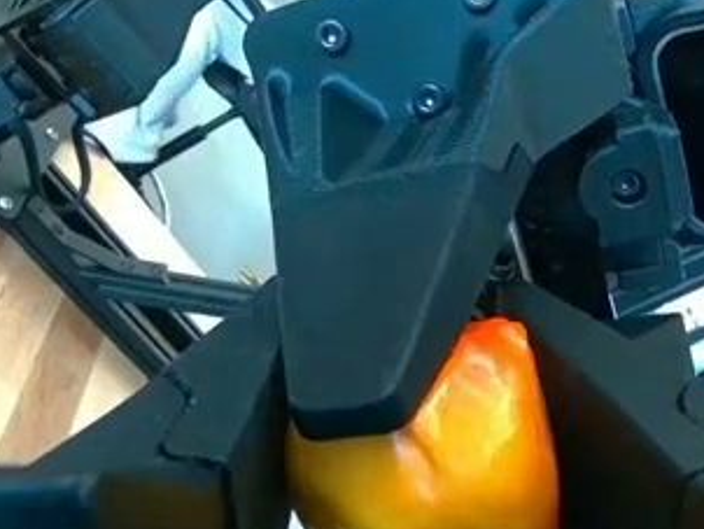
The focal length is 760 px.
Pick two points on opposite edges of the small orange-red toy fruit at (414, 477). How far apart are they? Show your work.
Actual size ≈ 2.8 cm
Endpoints: (295, 501), (553, 450)
Size in pixels = √((553 − 295)² + (501 − 450)²) = 263 px
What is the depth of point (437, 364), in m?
0.077
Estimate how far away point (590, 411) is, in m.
0.072
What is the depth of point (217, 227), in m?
2.926
